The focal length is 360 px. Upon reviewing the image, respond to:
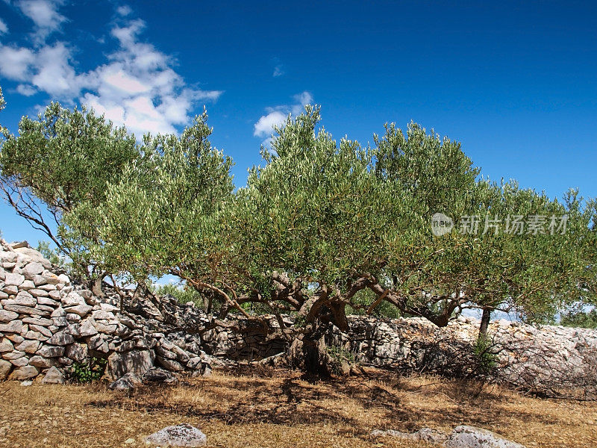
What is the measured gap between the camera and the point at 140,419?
1004 centimetres

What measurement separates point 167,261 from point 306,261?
4668mm

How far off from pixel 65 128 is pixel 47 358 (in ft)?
52.7

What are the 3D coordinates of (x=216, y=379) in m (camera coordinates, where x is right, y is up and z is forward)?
(-3.75, -7.08, 16.48)

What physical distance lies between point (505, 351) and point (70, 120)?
2992 cm

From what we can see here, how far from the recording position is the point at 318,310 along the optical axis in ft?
55.5

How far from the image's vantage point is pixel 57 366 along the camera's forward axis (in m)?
13.6

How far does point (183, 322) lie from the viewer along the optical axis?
73.1 ft

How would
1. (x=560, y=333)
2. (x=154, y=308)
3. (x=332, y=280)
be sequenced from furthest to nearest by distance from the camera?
(x=154, y=308) → (x=560, y=333) → (x=332, y=280)

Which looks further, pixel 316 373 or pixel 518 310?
pixel 316 373

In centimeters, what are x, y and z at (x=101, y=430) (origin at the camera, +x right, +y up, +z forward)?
(-485, -509, 893)

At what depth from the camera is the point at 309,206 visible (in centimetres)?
1266

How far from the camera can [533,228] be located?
15.6 meters

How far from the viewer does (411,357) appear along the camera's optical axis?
21078 mm

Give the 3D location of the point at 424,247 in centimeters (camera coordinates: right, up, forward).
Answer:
(415, -78, 1195)

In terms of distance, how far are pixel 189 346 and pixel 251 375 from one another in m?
3.71

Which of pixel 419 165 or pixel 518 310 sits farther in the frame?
pixel 419 165

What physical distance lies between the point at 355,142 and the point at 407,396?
1157 cm

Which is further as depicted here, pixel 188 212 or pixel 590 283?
pixel 590 283

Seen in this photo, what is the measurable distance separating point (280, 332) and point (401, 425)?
660cm

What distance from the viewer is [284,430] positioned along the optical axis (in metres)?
9.91

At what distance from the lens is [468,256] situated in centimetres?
1215

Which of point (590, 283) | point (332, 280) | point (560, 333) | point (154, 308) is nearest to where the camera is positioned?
point (332, 280)
